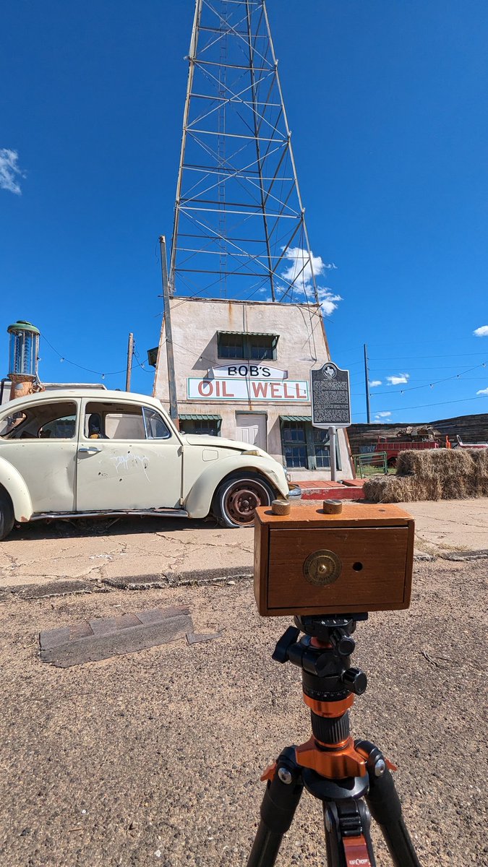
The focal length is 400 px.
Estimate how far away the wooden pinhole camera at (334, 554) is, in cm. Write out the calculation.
Opposite edges: (254, 560), (413, 560)
Physical size ≈ 33.4 cm
Apparent size = 413 − 254 = 159 px
Depth = focal length × physical size / apparent size = 400 × 33.4 / 159 = 84.0 cm
